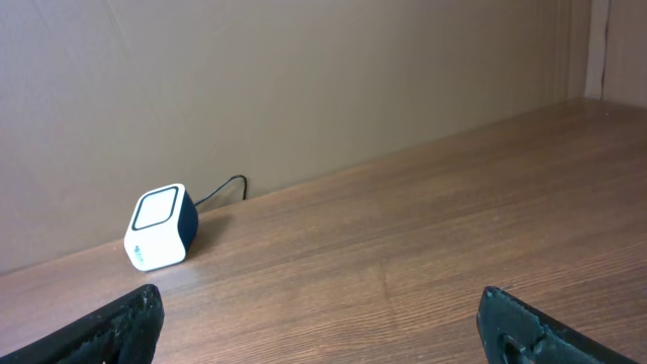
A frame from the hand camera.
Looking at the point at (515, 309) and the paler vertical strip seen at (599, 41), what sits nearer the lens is the point at (515, 309).
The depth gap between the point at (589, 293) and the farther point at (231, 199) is 38.4 centimeters.
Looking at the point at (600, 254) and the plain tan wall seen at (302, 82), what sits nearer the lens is the point at (600, 254).
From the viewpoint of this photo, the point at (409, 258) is 36.8 centimeters away.
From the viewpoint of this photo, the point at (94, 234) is 66.4 centimeters away.
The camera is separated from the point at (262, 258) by 45.1 centimeters.
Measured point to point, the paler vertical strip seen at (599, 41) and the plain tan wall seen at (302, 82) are 52.5 centimeters apart.
